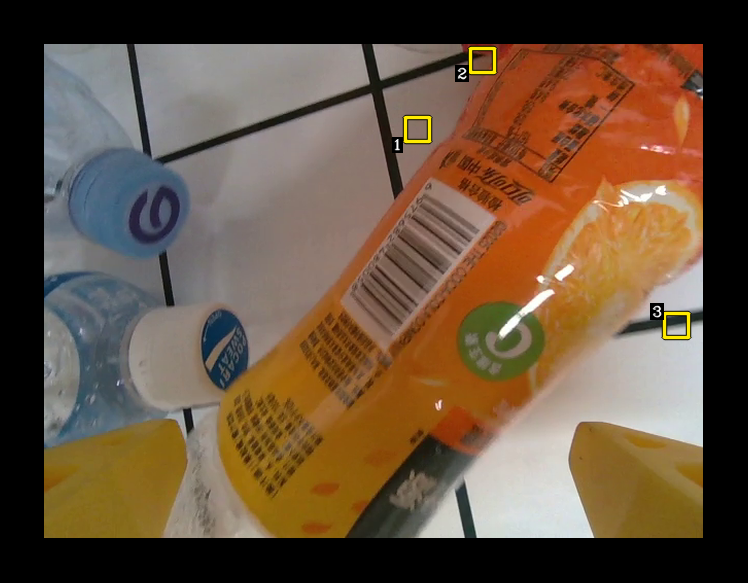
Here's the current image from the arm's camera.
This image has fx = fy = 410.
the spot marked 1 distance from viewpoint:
14 cm
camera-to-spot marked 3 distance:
12 cm
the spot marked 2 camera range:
14 cm
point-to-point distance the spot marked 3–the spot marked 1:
10 cm
